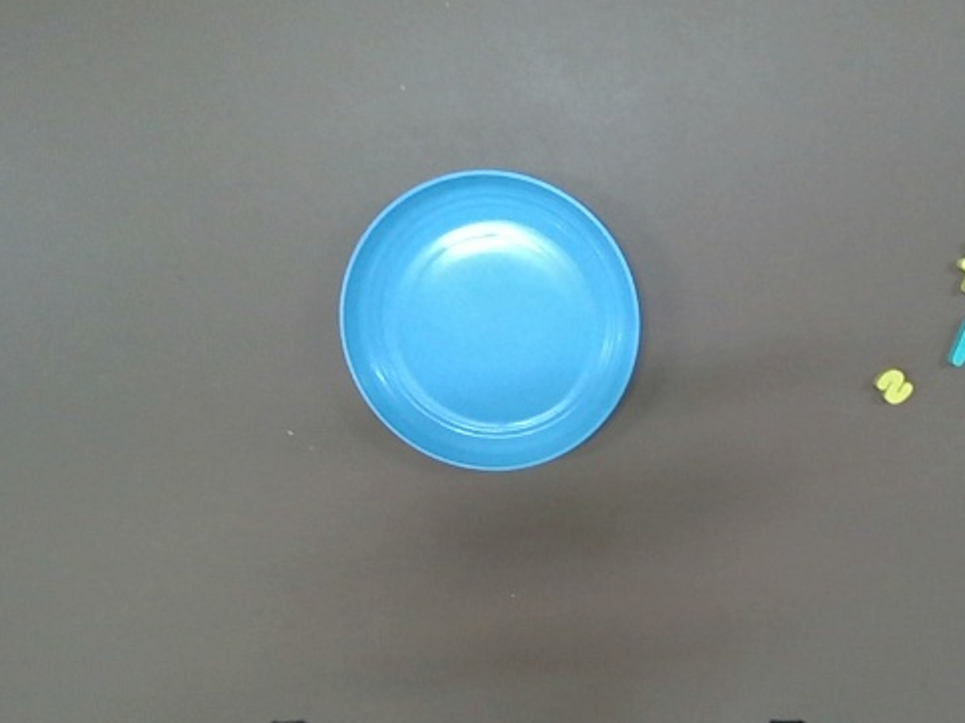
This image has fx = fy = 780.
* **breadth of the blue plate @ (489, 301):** 19.8 centimeters
